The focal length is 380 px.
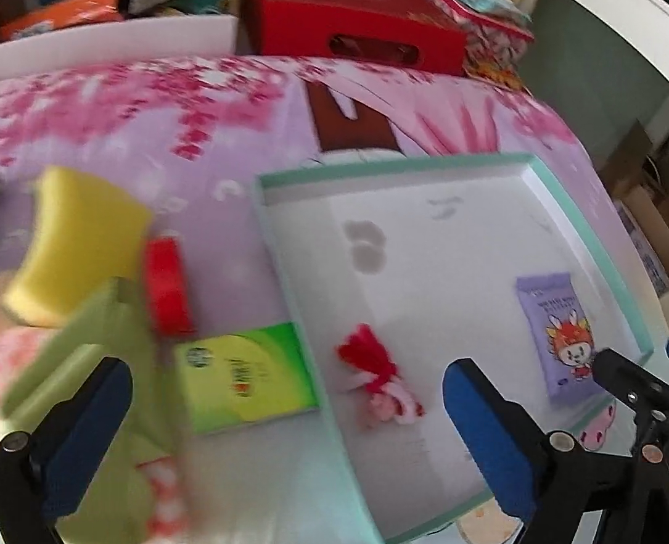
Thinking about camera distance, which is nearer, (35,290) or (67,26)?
(35,290)

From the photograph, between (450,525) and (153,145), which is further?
(153,145)

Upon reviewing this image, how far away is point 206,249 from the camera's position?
0.764 ft

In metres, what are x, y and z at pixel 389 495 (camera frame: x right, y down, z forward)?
(0.034, 0.122, 0.181)

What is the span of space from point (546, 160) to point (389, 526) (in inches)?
16.41

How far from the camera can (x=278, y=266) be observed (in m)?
0.210

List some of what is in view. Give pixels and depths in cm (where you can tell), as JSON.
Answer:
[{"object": "red tape roll", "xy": [167, 287], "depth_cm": 16.2}, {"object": "purple wipes packet", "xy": [562, 330], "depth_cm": 24.7}, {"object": "green tissue pack", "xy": [250, 374], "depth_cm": 17.8}, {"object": "red-and-pink knotted rope toy", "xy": [377, 380]}, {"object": "green cloth", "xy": [138, 427], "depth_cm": 14.6}, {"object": "yellow sponge", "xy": [77, 238], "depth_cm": 15.7}]

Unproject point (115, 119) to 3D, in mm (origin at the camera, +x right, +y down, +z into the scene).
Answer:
(-189, -133, 272)

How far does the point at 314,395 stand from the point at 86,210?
154 mm

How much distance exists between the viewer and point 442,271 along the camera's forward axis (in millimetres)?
268

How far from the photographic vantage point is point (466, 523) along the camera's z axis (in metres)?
0.180

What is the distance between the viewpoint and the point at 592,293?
29.8 cm

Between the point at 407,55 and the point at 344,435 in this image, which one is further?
the point at 407,55

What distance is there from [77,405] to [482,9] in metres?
0.724

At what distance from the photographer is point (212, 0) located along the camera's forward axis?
1.496ft

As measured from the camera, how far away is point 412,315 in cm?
24.3

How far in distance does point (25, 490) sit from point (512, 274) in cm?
31.4

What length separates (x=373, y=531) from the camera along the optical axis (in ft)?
0.478
